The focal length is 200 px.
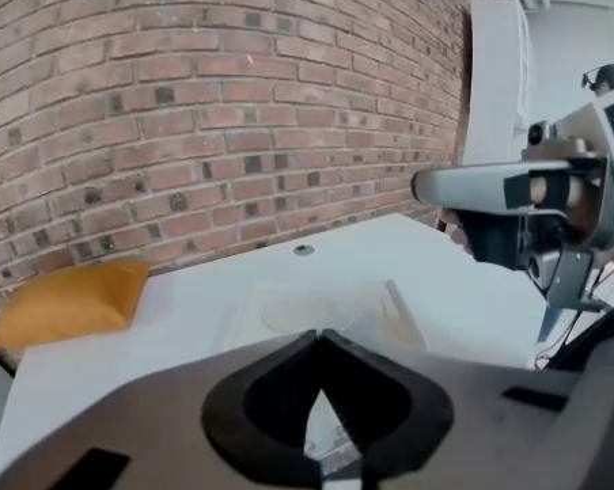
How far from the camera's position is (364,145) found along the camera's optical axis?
623 mm

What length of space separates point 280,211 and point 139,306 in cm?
42.4

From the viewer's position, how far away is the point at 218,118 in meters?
0.388

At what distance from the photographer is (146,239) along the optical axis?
421 mm

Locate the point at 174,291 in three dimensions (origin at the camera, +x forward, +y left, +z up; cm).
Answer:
(42.0, 30.1, -10.8)

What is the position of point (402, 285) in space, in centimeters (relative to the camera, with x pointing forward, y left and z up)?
(43.0, -21.3, -9.3)

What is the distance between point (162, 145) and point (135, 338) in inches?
15.24

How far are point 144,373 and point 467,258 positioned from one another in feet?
2.563

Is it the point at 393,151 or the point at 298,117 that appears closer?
the point at 298,117

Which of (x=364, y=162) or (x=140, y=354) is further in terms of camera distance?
(x=364, y=162)

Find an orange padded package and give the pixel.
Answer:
(74, 299)

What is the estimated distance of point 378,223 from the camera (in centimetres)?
72.2

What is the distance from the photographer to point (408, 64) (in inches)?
21.65

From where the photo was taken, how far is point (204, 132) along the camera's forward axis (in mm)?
388

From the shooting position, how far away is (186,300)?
397mm

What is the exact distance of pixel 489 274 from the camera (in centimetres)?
43.0

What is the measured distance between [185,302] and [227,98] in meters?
0.452

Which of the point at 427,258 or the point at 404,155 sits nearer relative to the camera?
the point at 427,258
